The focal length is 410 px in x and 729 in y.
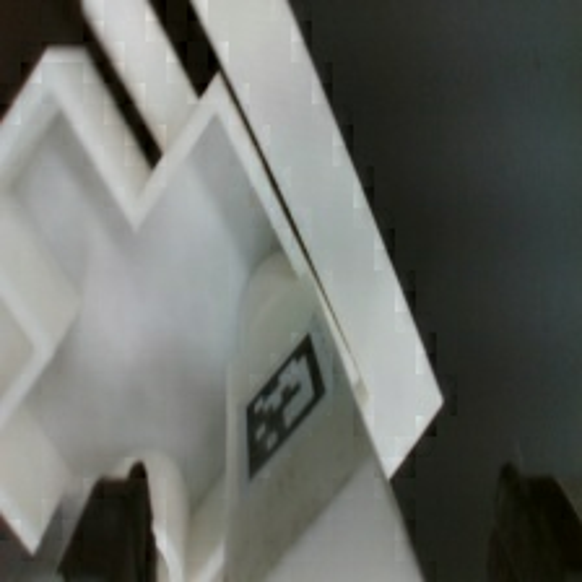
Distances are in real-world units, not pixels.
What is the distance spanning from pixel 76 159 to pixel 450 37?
0.14 m

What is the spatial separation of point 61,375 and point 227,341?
60 millimetres

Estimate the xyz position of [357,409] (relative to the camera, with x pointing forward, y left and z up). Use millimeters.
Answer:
(80, -12, -13)

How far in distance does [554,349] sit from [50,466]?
0.21 metres

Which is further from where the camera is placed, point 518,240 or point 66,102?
point 518,240

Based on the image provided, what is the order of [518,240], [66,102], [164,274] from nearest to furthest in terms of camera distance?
[66,102], [164,274], [518,240]

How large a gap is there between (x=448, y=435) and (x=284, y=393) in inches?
4.37

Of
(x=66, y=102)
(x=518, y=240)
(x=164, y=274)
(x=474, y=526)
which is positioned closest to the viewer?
(x=66, y=102)

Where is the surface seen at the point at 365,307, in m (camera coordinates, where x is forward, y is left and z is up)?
(0.135, -0.023, -0.004)

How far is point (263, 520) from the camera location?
0.08 m

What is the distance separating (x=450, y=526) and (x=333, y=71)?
0.423 feet

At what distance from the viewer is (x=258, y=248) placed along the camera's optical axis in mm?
153

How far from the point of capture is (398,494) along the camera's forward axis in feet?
0.60

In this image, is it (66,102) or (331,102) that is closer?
(66,102)

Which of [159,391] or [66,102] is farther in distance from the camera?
[159,391]

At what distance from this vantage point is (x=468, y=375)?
180 millimetres

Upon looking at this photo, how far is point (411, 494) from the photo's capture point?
18.5 centimetres

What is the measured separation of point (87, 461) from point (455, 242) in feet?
0.50

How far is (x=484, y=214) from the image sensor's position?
6.61 inches

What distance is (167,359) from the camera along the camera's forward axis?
15.5 centimetres

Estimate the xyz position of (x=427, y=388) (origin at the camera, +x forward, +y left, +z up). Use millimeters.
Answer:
(144, -46, -20)

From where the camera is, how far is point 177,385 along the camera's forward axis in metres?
0.16

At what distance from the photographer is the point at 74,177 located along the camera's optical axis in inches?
5.48
